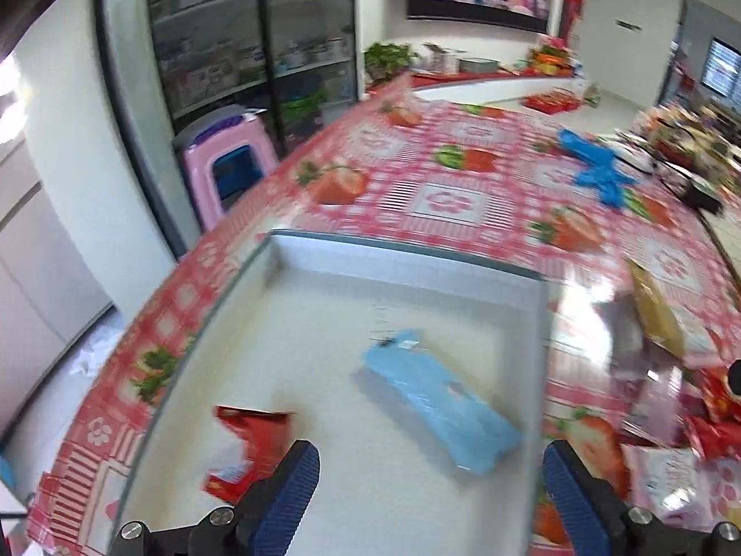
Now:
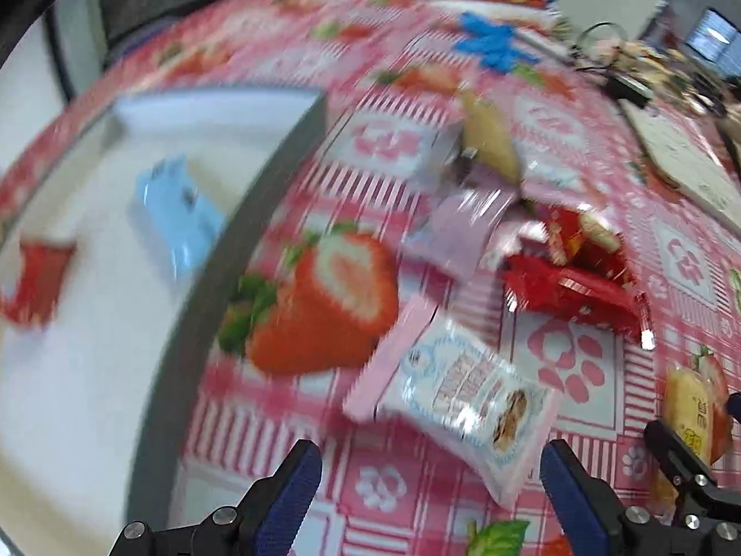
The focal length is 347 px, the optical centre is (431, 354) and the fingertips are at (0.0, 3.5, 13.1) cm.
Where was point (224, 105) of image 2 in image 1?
[432, 269]
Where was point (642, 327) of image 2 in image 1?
out of view
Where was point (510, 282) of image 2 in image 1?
[691, 442]
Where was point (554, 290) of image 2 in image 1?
[715, 444]
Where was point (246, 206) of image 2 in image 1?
[541, 417]
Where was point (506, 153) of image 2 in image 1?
[674, 333]
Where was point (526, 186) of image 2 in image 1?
[687, 358]
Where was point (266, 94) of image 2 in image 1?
[485, 270]
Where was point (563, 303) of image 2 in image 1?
[719, 452]
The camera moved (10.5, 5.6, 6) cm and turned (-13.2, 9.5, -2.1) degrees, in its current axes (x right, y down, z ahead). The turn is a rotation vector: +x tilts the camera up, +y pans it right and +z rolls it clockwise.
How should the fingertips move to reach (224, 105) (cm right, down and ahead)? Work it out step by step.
Same point in image 1: (432, 269)
Lens distortion: too large to triangulate
Depth ≈ 15.8 cm
Right of the camera ≈ -14.1 cm
Down from the camera ≈ -16.9 cm
Offset = (right, down, depth) − fingertips = (-14.1, -16.9, 15.8) − (0.0, 3.5, 13.1) = (-14.1, -20.4, 2.7) cm
Between the fingers? no
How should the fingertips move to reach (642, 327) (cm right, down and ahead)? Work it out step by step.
Same point in image 1: out of view, so can't triangulate
Depth ≈ 16.3 cm
Right of the camera ≈ 11.4 cm
Down from the camera ≈ -1.5 cm
Offset = (right, down, depth) − fingertips = (11.4, -1.5, 16.3) − (0.0, 3.5, 13.1) = (11.4, -5.0, 3.2) cm
Between the fingers? no
